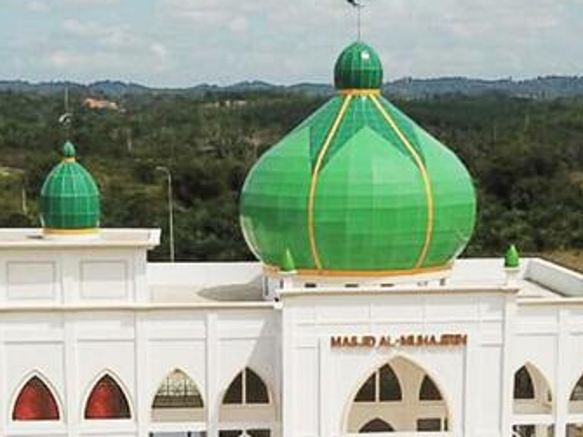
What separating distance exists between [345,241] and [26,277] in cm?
921

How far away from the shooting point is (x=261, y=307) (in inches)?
1295

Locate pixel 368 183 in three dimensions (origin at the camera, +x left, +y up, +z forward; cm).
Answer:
(-209, 96, 3338)

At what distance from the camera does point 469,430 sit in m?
32.6

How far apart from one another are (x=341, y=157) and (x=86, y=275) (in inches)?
318

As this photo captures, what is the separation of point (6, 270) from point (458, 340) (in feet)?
42.2

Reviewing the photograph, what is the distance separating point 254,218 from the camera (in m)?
35.0

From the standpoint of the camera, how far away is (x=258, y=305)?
108 feet

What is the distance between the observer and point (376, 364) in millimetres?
32290

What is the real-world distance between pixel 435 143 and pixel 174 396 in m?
10.7

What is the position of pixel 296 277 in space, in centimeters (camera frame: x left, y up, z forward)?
(-14, -169, 3375)

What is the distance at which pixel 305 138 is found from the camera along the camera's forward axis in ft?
115

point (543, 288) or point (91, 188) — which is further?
point (543, 288)

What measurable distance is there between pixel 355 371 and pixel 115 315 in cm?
674

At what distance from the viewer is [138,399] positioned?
32.4 m

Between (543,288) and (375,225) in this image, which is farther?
(543,288)

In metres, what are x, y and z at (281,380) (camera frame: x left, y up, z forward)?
(0.29, -4.45, 32.44)

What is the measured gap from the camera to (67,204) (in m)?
34.1

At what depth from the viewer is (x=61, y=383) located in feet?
106

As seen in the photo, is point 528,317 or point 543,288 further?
point 543,288

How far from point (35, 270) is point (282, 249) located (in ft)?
23.6
